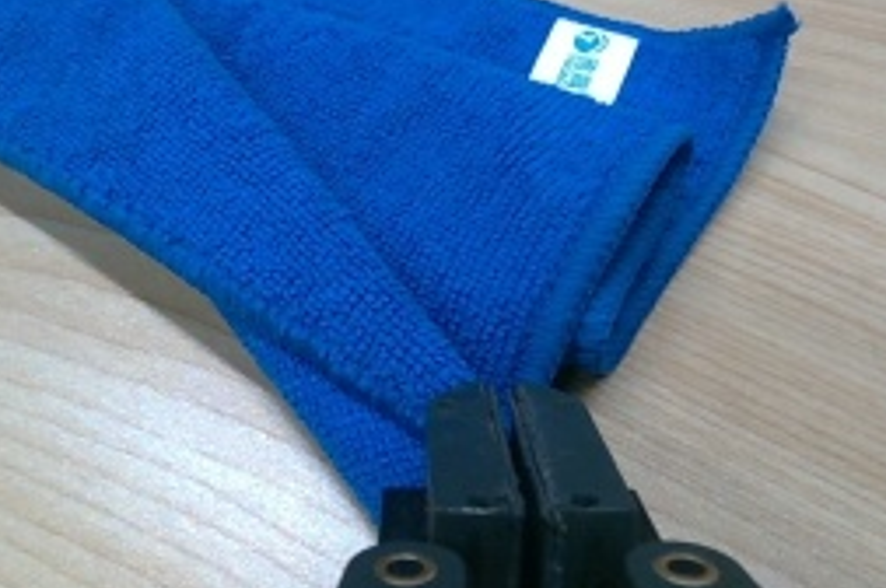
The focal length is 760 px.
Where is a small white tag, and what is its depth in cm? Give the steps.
Pixel: (586, 57)
Edge pixels: (543, 46), (626, 73)
Apparent span = sqrt((626 - 543)^2 + (73 - 46)^2) = 87 px
Physical span ≈ 2.1 cm
Depth = focal length * physical span / apparent span = 760 * 2.1 / 87 = 18.3 cm
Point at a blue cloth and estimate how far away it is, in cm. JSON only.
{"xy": [432, 218], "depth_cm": 14.2}
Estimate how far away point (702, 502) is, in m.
0.122
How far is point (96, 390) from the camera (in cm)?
14.0
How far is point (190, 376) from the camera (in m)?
0.140
